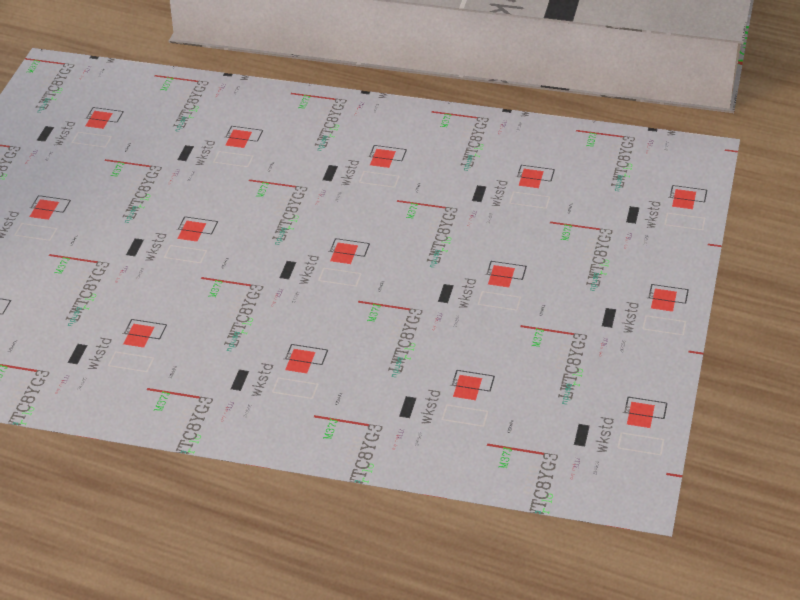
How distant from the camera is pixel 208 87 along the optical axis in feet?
2.475

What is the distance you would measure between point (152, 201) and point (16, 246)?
0.178ft

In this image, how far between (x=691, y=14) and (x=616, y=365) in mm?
173

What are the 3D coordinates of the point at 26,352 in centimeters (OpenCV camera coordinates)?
(-12.9, 1.8, 63.8)

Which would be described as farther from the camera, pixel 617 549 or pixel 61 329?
pixel 61 329

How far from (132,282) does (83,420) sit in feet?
0.230

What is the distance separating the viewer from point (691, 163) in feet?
2.336

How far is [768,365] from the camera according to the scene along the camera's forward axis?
0.628 metres

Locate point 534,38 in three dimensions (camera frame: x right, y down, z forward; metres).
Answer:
(0.054, -0.105, 0.737)

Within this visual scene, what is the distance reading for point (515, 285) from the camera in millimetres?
660

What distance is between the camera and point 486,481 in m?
0.590

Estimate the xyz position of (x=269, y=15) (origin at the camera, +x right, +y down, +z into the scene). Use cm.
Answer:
(-5.4, -11.7, 76.0)

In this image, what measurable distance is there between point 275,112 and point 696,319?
0.199m

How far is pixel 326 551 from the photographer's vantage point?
569 mm

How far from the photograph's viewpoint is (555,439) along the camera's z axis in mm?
603

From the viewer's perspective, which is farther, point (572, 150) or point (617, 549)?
point (572, 150)

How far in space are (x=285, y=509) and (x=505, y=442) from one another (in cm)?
7.6

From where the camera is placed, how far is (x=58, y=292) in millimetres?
661

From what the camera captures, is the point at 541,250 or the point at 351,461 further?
the point at 541,250

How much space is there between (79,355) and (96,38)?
0.197 metres

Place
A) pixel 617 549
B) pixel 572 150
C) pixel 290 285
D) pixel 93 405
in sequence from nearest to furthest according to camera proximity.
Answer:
pixel 617 549
pixel 93 405
pixel 290 285
pixel 572 150

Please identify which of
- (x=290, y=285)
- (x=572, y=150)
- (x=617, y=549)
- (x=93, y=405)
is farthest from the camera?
(x=572, y=150)

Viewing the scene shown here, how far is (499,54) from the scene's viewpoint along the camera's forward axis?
74.6 centimetres
